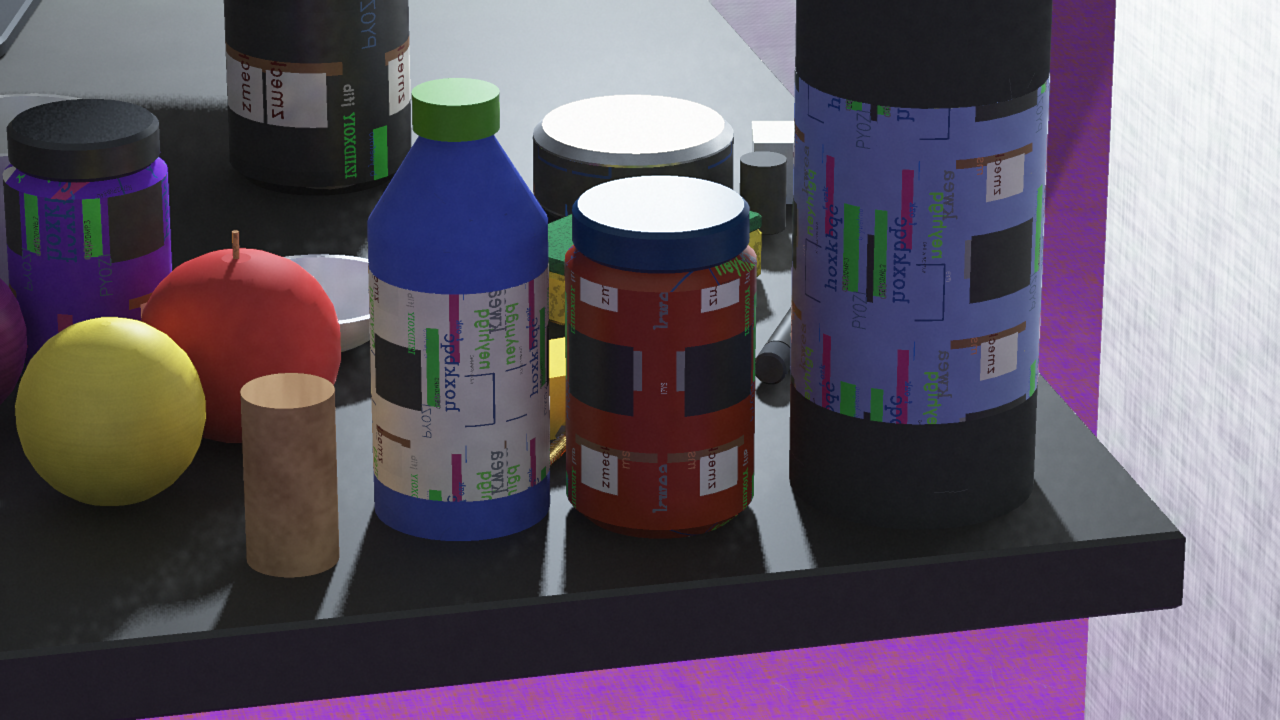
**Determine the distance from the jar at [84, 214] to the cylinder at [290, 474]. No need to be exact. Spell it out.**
seventeen centimetres

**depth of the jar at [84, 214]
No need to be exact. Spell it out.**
one hundred fifty-three centimetres

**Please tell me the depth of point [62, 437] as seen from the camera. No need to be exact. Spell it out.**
one hundred forty-five centimetres

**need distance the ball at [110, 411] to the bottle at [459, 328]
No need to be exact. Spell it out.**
thirteen centimetres

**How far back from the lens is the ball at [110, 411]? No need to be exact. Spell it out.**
one hundred forty-four centimetres

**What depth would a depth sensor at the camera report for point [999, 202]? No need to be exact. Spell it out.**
one hundred forty-three centimetres

